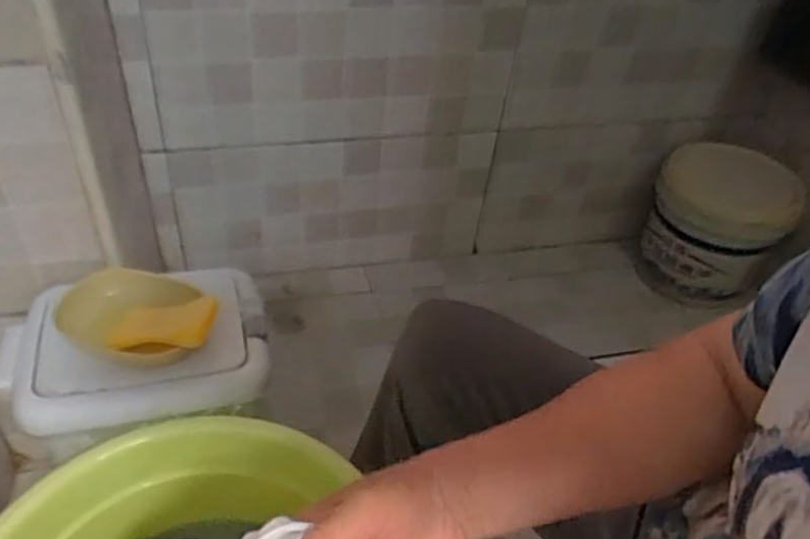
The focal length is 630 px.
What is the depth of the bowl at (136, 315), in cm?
65.1
